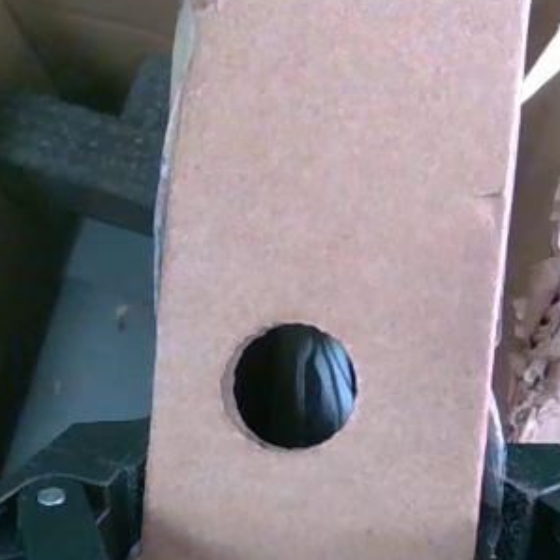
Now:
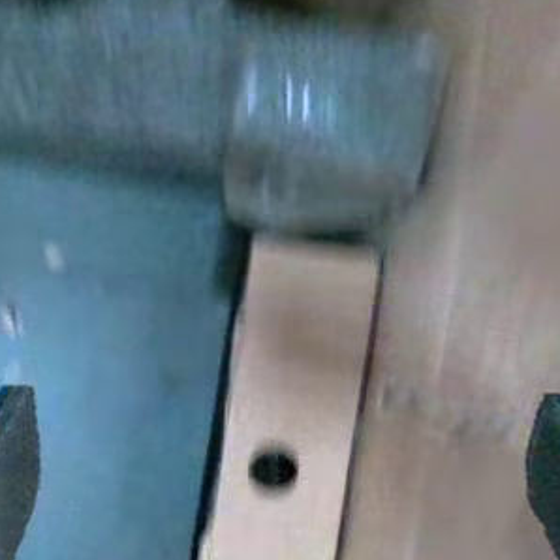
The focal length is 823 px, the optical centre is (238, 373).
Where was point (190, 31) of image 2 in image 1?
hidden
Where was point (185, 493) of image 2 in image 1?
hidden
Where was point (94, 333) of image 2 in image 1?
hidden
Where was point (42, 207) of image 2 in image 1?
hidden
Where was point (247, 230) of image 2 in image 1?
hidden
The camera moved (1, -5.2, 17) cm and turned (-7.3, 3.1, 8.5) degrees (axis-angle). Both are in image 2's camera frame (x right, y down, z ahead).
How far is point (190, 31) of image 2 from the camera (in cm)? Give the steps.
Same point in image 1: hidden, so can't triangulate
Depth by eye: about 24.2 cm
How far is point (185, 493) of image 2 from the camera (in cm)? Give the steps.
Same point in image 1: hidden, so can't triangulate
Depth by eye: about 35.4 cm
